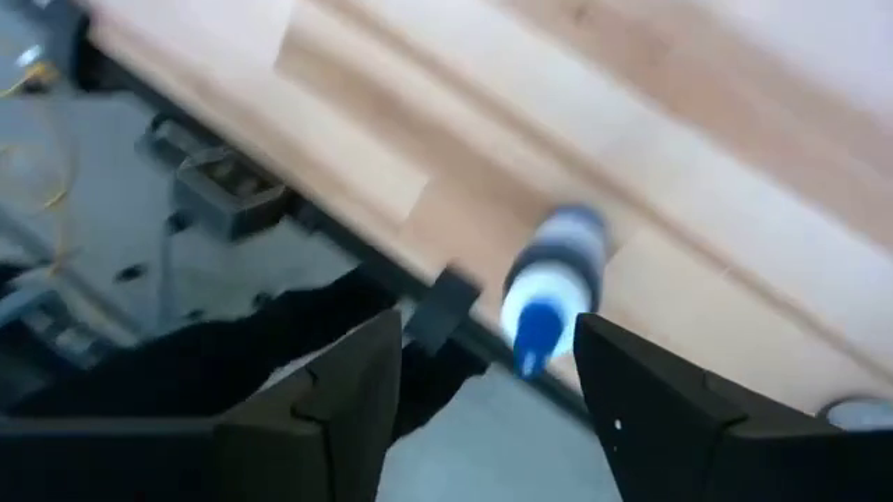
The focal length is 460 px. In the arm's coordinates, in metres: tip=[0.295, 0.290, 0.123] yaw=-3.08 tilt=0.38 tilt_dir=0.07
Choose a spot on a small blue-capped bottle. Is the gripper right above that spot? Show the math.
Small blue-capped bottle: at (550, 285)
Where the gripper would land: (543, 245)
Offset right in the picture ~ 0.007 m
Offset up in the picture ~ -0.005 m
Picture right, in the arm's axes = (cos(yaw), sin(yaw)) = (cos(-3.08), sin(-3.08)) = (-0.998, -0.062)
Picture up, in the arm's axes = (-sin(yaw), cos(yaw)) = (0.062, -0.998)
Move = offset right * picture right + offset up * picture up = 0.007 * (-0.998, -0.062) + (-0.005) * (0.062, -0.998) = (-0.007, 0.005) m
Target = tip + move = (0.295, 0.290) + (-0.007, 0.005) = (0.288, 0.295) m
Distance to move = sqrt((-0.007)**2 + 0.005**2) = 0.009 m
Lined up (within 0.02 m)? 0.009 < 0.02, so yes
